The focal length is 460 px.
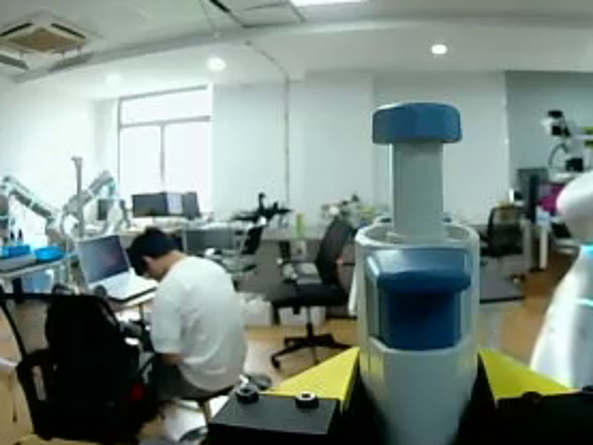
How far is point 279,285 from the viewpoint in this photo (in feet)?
10.601

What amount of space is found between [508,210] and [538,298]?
99.8 centimetres

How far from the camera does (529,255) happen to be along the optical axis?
4480mm

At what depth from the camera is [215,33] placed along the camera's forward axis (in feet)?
12.831

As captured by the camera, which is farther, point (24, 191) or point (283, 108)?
point (283, 108)

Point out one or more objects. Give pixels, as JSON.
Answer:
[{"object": "pipette", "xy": [416, 354]}]

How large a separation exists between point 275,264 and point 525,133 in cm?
332.7

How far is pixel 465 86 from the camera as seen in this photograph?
491.4 centimetres

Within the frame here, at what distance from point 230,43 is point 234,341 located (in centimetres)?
298.8

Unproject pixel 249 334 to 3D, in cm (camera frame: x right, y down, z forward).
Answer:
(-41.6, 92.4, 369.8)

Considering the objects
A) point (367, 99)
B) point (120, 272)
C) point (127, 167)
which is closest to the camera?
point (120, 272)

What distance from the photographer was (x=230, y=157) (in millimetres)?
5587

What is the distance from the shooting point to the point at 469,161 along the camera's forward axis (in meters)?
4.970

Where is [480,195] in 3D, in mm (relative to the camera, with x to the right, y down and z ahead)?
(2128, -298, 4970)

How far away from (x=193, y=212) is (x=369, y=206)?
2.290 m

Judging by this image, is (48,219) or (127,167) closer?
(48,219)

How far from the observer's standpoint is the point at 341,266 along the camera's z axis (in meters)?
3.102

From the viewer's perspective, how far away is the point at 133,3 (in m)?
3.115
